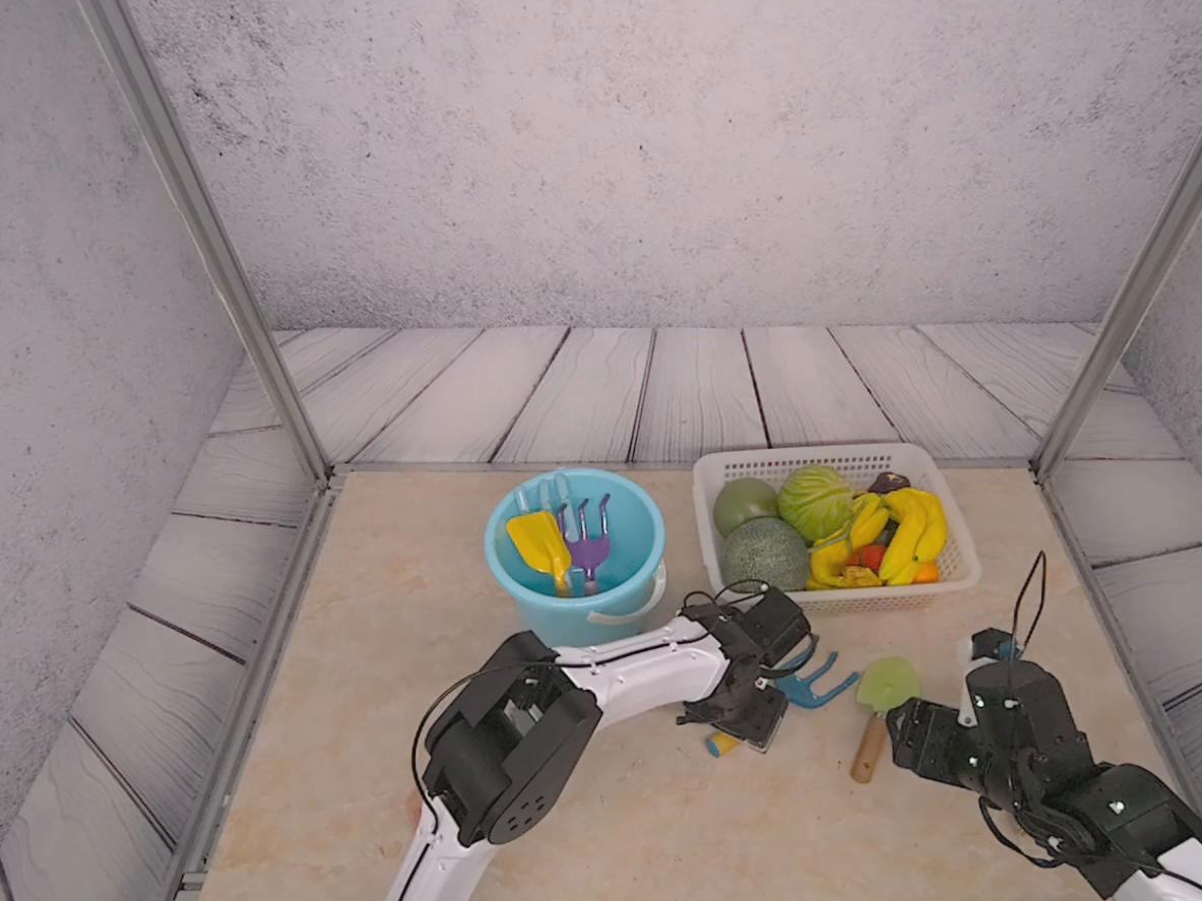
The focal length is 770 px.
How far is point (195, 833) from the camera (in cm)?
91.0
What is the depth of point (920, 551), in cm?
97.5
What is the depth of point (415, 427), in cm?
121.5
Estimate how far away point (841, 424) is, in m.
1.209
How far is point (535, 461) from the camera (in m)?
1.267
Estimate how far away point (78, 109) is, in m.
0.756
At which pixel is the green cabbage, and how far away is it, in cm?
(817, 500), 100.7 cm
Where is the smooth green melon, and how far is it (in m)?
(744, 497), 1.092 m
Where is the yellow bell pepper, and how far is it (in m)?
(829, 559), 1.047 m
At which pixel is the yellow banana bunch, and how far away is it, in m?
(920, 535), 0.988 m
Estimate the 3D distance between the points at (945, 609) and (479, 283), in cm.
77.1
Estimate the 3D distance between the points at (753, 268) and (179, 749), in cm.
92.3
